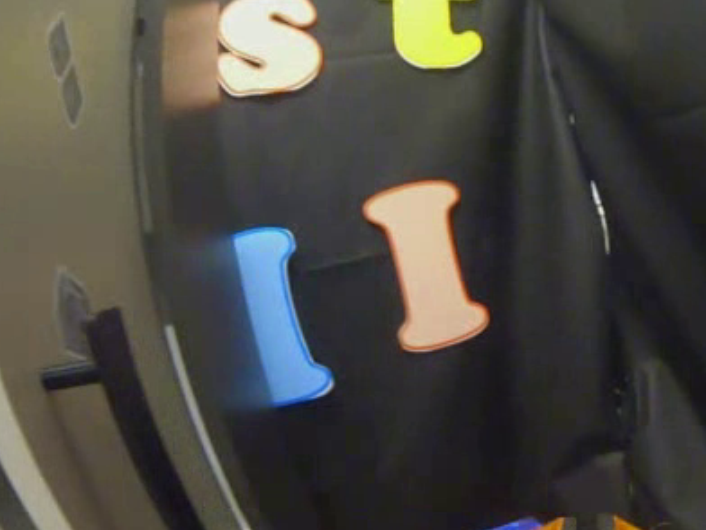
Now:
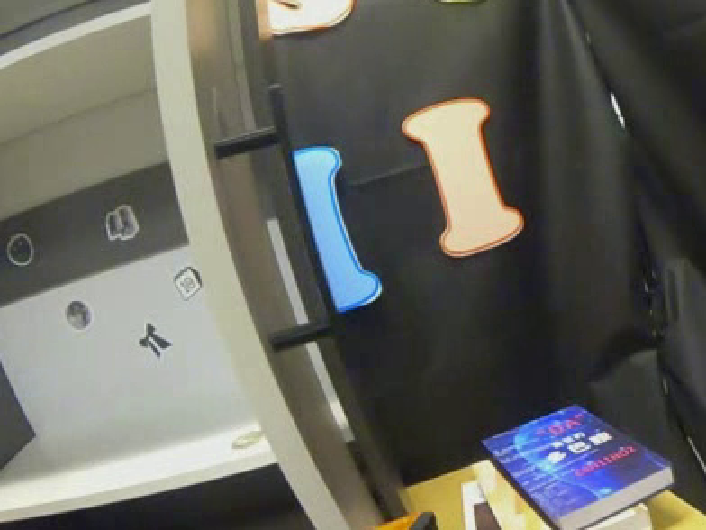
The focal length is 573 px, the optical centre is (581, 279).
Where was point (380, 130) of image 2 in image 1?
[341, 211]
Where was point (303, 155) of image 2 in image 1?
[248, 237]
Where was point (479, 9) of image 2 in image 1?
[457, 79]
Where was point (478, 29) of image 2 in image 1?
[454, 102]
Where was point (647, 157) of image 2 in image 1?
[626, 254]
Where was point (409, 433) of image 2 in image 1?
[354, 527]
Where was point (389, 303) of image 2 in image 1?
[342, 396]
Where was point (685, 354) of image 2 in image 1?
[652, 458]
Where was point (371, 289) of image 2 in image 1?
[321, 382]
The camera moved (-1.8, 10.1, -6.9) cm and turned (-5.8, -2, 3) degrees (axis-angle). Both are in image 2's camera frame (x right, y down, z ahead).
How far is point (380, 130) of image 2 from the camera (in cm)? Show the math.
In image 1: (341, 211)
Lens distortion: too large to triangulate
Estimated depth ~ 93.3 cm
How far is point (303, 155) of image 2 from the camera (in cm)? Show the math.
In image 1: (248, 237)
Lens distortion: too large to triangulate
Estimated depth ~ 83.8 cm
